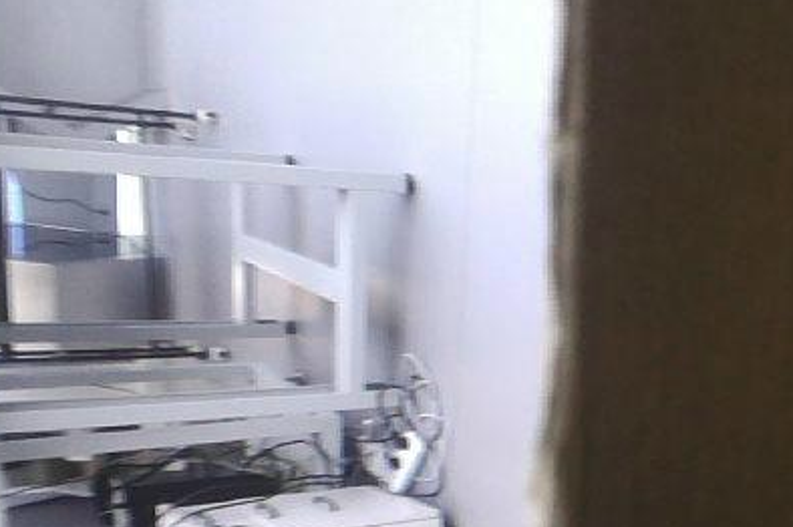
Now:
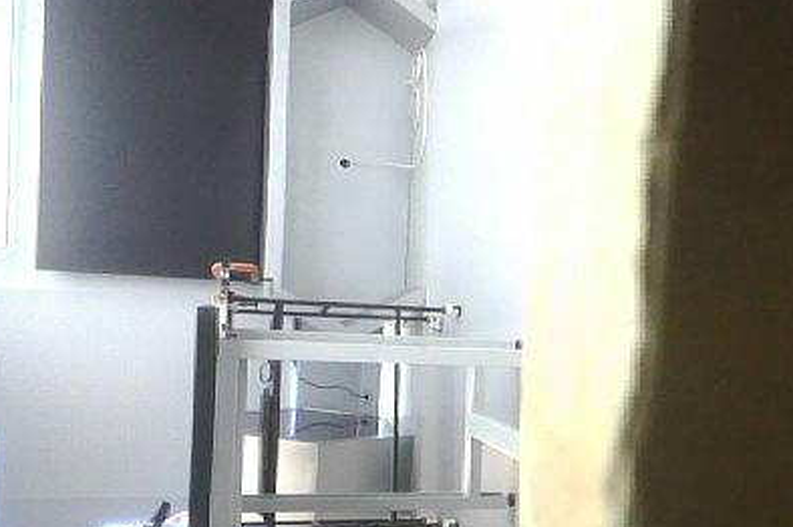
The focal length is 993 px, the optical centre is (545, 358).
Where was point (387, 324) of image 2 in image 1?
[124, 130]
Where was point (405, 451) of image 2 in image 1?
[158, 274]
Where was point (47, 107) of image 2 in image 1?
out of view
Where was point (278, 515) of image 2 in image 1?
[16, 345]
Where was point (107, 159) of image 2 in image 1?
out of view
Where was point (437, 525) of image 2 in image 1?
[204, 354]
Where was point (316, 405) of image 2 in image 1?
[46, 220]
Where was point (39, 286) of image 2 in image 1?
out of view
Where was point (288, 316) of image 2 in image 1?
[3, 115]
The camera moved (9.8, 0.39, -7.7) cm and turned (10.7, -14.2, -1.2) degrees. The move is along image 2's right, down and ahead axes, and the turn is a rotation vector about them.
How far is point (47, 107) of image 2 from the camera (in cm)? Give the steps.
Match in image 1: out of view, so can't triangulate
Estimated depth ≈ 400.4 cm
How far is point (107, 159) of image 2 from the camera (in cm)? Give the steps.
Match in image 1: out of view, so can't triangulate
Estimated depth ≈ 408.6 cm
